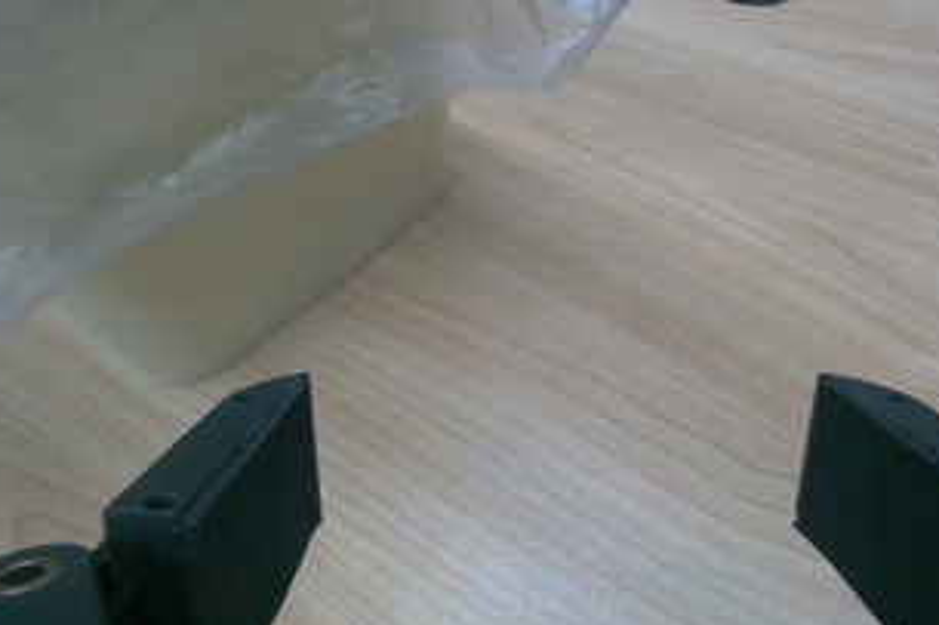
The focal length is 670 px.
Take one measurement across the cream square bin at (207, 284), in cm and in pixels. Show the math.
Actual size: about 12.8 cm
Edge pixels: (100, 352), (448, 149)
Size in pixels = sqrt((448 - 100)^2 + (352 - 149)^2) = 403 px
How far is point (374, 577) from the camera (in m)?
0.17
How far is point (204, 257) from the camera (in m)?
0.18
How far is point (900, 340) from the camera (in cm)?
20.4
